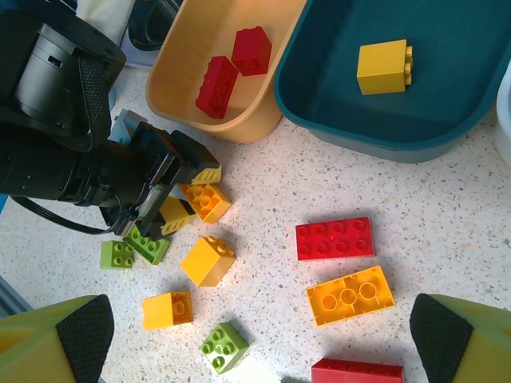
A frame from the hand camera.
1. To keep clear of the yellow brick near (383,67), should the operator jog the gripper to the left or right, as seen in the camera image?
left
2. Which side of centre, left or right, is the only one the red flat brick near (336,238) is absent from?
left
